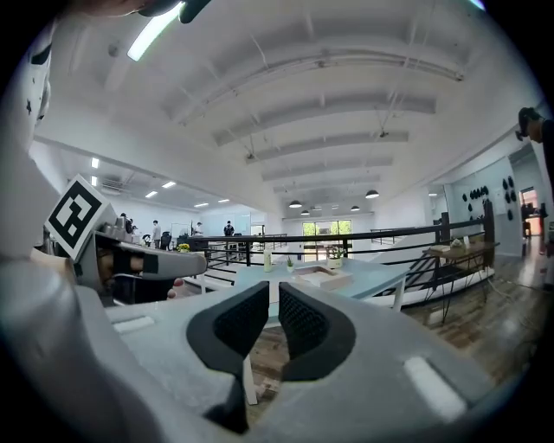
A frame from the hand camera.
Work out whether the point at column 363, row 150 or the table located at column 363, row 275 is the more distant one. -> point at column 363, row 150
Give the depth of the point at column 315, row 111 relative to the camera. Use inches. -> 90.3
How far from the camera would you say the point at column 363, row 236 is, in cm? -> 144.4
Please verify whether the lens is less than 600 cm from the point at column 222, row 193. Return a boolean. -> true
